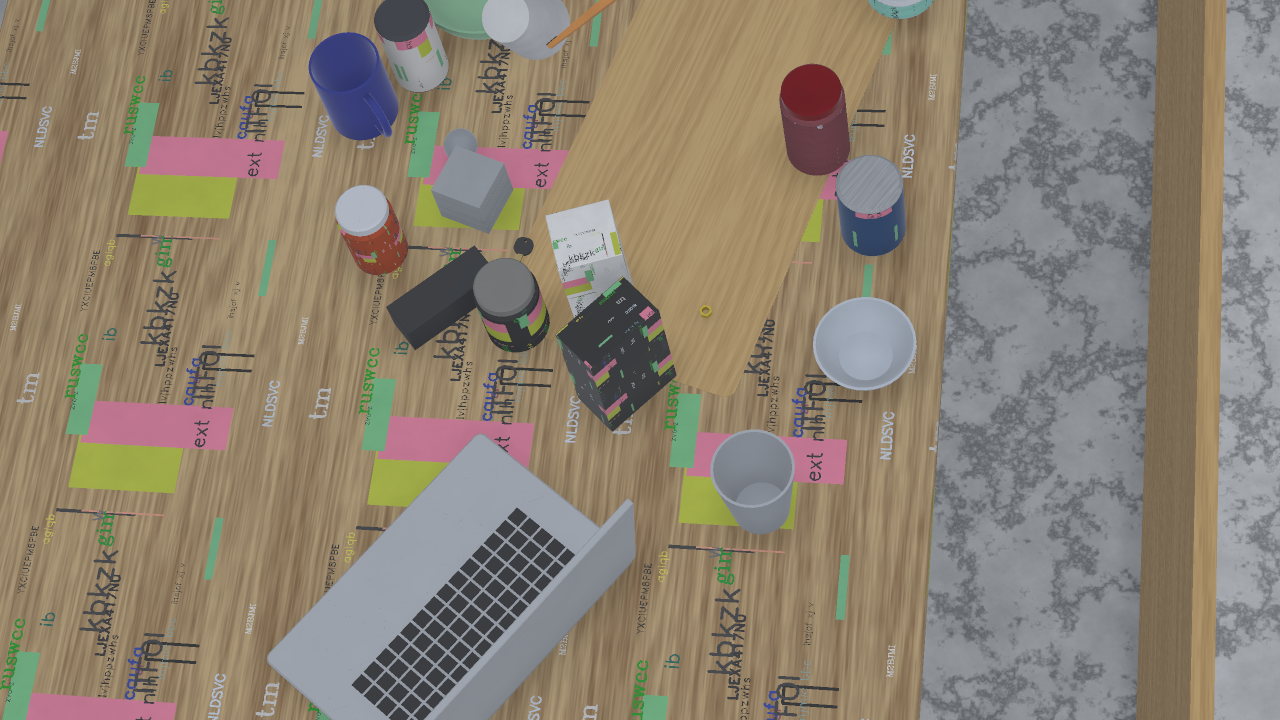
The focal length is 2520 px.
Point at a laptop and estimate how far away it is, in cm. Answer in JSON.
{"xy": [456, 597], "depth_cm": 273.1}
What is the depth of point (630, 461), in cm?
278.6
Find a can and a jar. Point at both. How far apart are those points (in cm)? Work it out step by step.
Can: at (871, 205), depth ≈ 275.8 cm
Jar: at (814, 119), depth ≈ 279.2 cm
Gap across the image ≈ 11.4 cm
Depth gap = 279.2 - 275.8 = 3.4 cm
Distance = √(gap across the image² + depth gap²) = √(11.4² + 3.4²) = 11.9 cm
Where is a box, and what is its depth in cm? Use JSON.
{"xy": [617, 353], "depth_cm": 267.2}
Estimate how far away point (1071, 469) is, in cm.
341.3
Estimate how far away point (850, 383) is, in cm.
277.6
